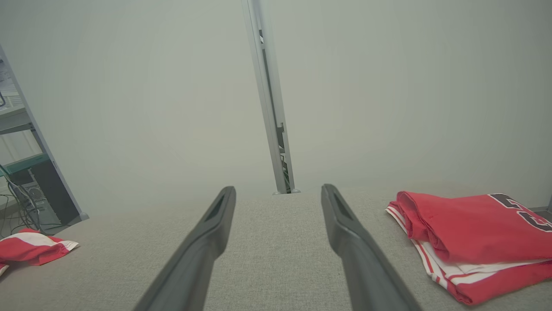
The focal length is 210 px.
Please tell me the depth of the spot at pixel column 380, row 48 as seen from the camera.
~642 mm

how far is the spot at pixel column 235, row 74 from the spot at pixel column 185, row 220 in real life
~486 mm

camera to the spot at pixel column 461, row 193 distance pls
~405 mm

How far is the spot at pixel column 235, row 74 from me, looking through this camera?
~717 mm

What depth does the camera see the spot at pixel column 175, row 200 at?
~897 mm

